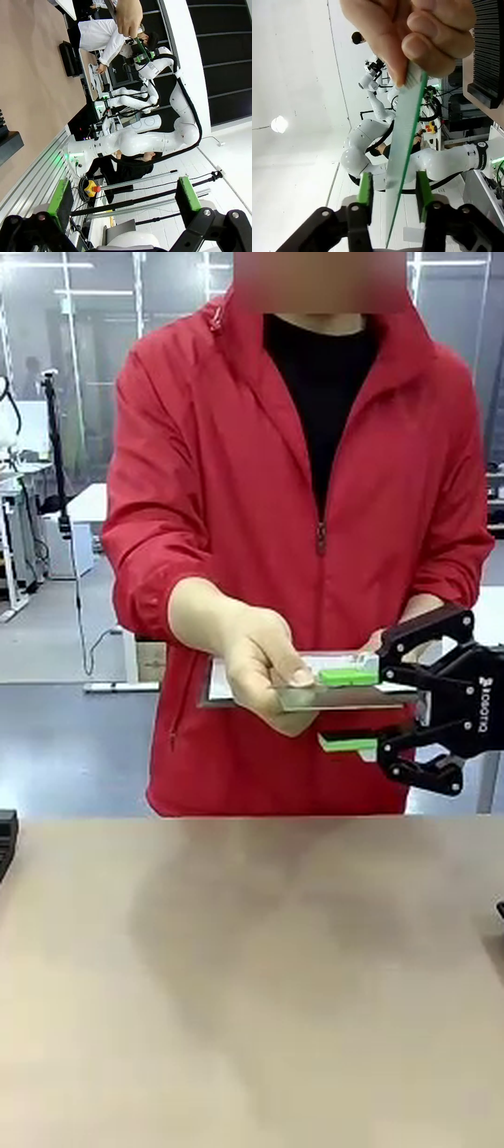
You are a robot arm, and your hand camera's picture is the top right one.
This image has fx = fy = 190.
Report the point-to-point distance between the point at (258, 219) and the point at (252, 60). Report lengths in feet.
about 14.0 ft
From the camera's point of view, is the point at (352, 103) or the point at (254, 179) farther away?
the point at (352, 103)
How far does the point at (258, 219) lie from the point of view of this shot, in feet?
about 9.3 ft
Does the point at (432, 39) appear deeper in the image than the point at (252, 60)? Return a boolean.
false
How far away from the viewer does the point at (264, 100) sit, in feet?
about 16.5 ft
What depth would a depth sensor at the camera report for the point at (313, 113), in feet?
about 17.7 ft
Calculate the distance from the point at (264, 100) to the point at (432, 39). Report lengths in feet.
about 20.0 ft
